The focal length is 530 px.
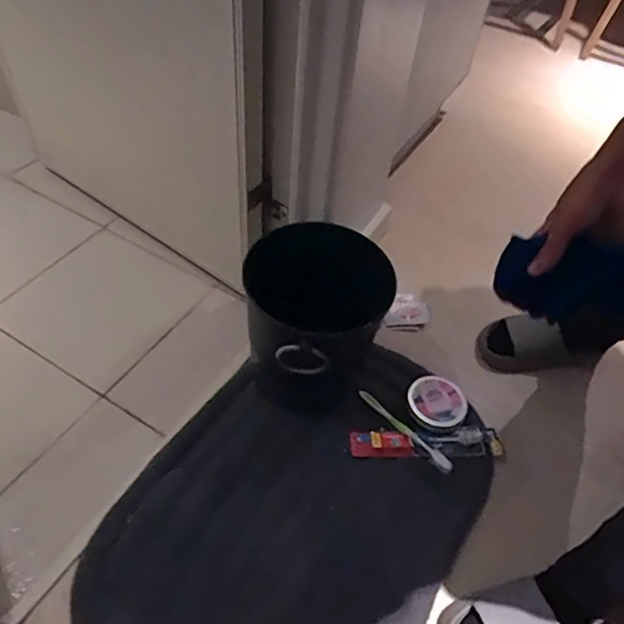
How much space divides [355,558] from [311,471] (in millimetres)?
140

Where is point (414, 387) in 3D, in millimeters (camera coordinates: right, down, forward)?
(168, 124, 880)

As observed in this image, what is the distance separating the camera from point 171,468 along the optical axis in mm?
790

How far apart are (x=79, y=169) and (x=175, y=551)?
75.7 centimetres

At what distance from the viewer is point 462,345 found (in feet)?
3.289

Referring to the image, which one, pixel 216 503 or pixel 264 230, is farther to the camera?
pixel 264 230

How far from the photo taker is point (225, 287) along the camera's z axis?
107.7 centimetres

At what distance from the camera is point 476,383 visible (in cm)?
96.9

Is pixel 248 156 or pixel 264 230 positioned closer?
pixel 248 156

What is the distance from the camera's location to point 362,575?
71.1 centimetres

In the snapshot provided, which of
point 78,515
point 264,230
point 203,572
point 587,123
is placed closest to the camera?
point 203,572

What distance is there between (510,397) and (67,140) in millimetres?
893

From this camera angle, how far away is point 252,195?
0.864m

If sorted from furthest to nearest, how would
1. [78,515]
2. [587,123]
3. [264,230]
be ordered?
1. [587,123]
2. [264,230]
3. [78,515]

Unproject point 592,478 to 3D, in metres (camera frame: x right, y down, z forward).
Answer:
(0.451, 0.267, 0.858)

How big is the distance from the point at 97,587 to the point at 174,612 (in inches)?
4.03

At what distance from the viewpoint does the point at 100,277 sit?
4.162ft

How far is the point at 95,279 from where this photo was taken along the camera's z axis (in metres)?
1.262

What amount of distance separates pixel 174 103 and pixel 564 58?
5.542ft

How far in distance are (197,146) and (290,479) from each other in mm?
505

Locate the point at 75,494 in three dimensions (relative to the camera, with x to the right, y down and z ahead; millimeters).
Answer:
(-363, 280, 817)

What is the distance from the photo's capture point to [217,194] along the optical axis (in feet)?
2.806
